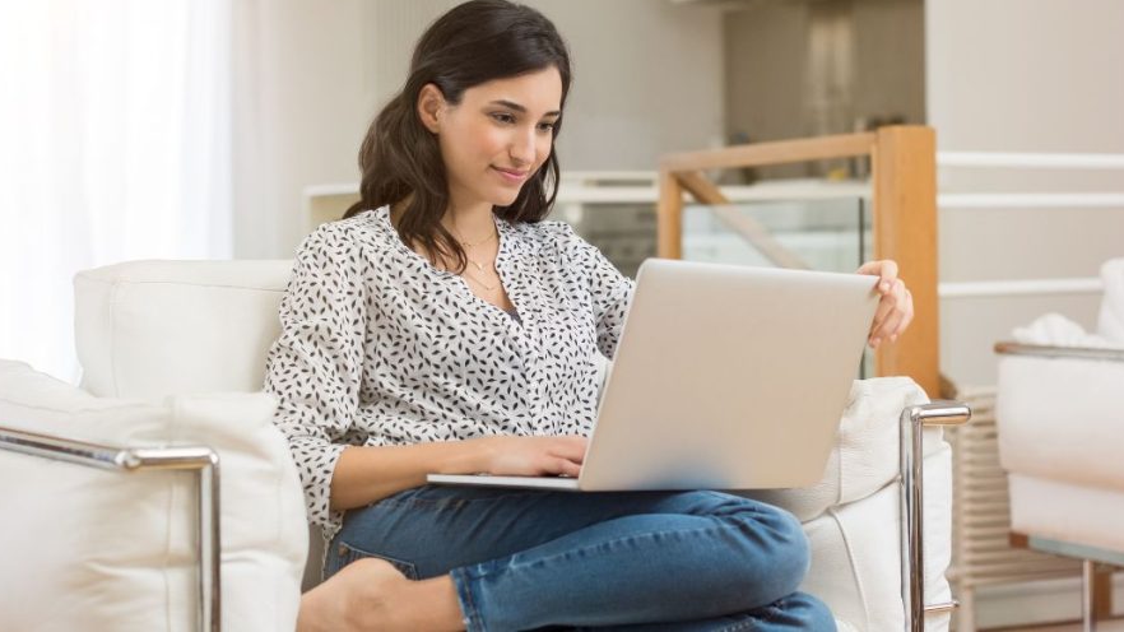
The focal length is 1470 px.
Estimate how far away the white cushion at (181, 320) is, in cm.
189.6
